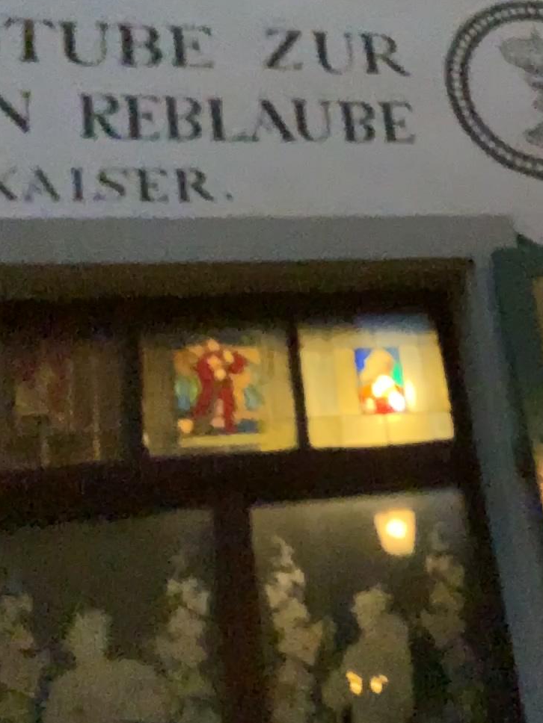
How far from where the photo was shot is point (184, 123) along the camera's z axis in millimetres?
3602

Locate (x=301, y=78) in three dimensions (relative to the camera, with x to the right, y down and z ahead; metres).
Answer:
(0.09, -0.89, 3.73)

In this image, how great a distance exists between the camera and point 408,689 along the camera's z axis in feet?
11.2

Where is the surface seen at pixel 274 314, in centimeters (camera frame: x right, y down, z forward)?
(1, -15, 368)

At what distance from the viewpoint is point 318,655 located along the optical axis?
133 inches

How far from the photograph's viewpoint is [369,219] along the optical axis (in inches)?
141

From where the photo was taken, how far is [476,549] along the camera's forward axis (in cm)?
355

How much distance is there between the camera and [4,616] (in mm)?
3276

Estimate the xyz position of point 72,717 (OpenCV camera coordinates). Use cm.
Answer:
(-51, 91, 324)

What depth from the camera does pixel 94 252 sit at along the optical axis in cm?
341

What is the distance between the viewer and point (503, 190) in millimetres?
3713

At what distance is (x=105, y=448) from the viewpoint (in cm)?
348

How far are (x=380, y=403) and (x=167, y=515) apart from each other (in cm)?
73
